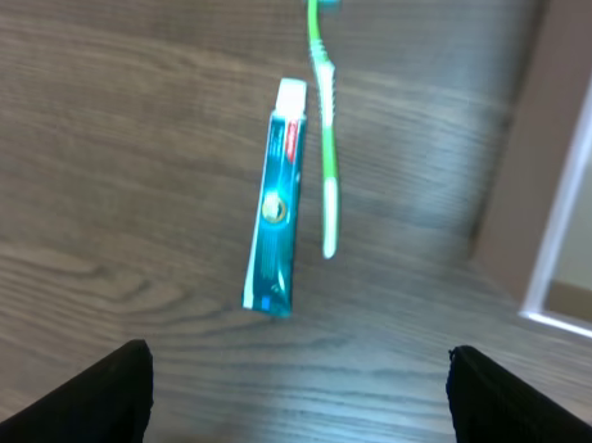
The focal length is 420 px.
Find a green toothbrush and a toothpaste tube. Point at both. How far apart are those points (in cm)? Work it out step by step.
Green toothbrush: pixel (324, 67), depth: about 25.3 cm
Toothpaste tube: pixel (267, 289), depth: about 26.4 cm
Offset across the image: about 14.1 cm
Depth offset = 26.4 - 25.3 = 1.1 cm
Straight-line distance = sqrt(offset across the image^2 + depth offset^2) = sqrt(14.1^2 + 1.1^2) = 14.1 cm
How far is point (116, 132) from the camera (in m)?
0.286
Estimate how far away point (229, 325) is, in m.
0.281
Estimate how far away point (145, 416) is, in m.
0.093
